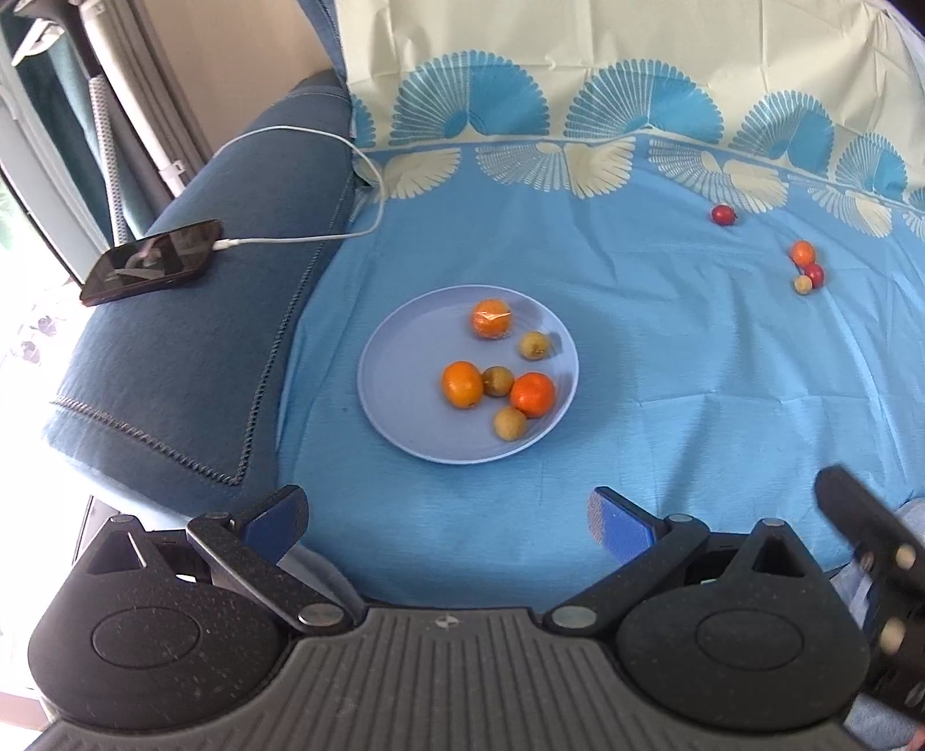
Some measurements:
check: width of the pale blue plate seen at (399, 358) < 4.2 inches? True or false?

false

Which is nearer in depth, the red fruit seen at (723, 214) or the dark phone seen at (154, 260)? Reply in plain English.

Of the dark phone seen at (154, 260) and the red fruit seen at (723, 214), the one nearer the lens is the dark phone.

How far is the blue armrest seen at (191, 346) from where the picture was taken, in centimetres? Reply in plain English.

Measured from the camera, the blue armrest seen at (191, 346) is 30.1 centimetres away.

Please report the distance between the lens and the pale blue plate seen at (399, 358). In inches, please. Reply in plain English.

The pale blue plate seen at (399, 358) lies at roughly 16.1 inches from the camera.

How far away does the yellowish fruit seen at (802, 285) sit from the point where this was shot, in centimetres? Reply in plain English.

The yellowish fruit seen at (802, 285) is at a depth of 38.9 centimetres.

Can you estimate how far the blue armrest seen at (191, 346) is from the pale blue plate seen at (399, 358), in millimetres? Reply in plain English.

The vector from the pale blue plate seen at (399, 358) to the blue armrest seen at (191, 346) has a length of 193 millimetres.

